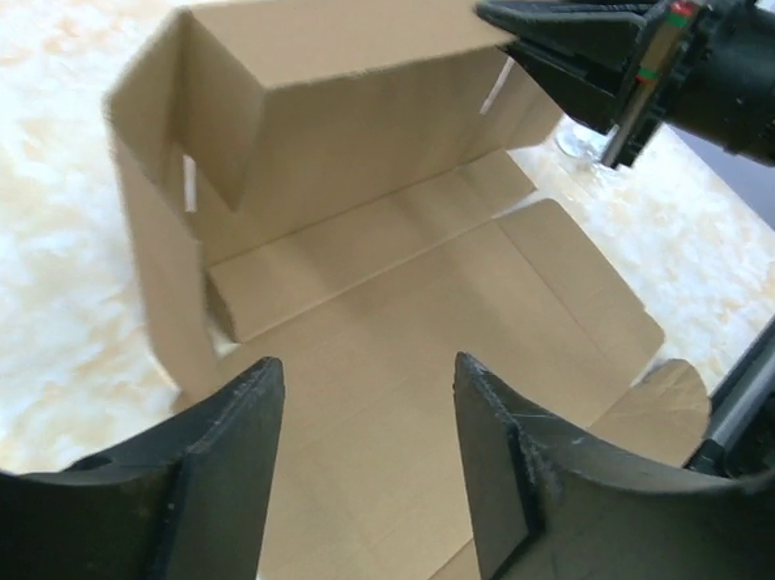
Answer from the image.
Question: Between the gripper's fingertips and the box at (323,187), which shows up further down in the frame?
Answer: the gripper's fingertips

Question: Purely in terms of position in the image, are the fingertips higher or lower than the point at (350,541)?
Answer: higher

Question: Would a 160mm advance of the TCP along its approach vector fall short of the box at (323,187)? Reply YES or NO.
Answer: YES

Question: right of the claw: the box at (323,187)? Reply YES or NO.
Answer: NO

